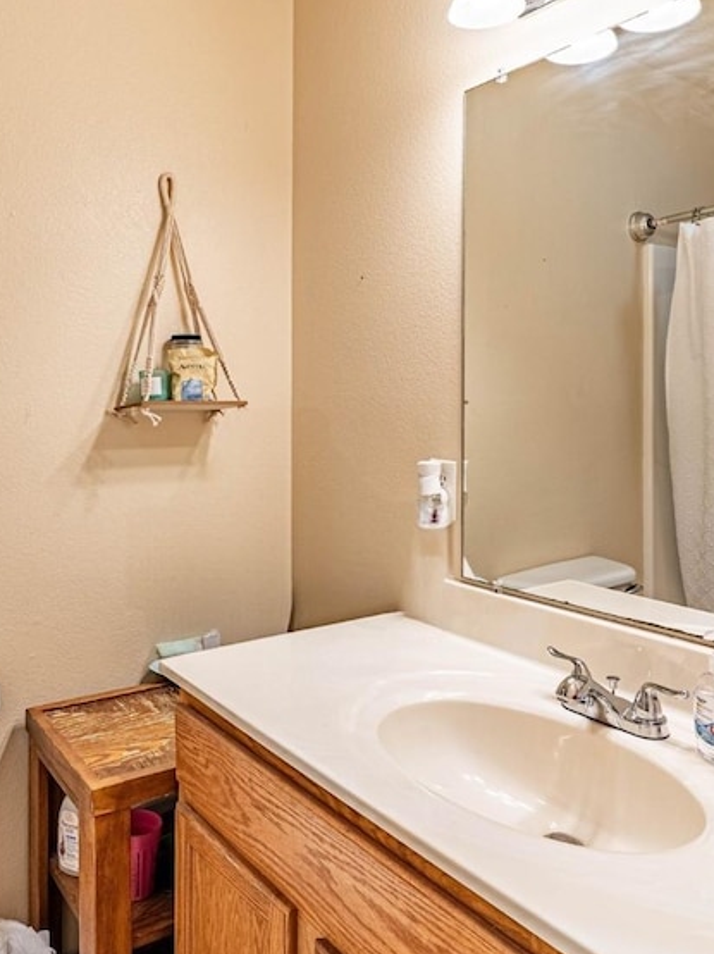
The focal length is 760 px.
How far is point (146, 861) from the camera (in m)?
1.462
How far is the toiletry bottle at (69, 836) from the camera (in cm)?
148.5
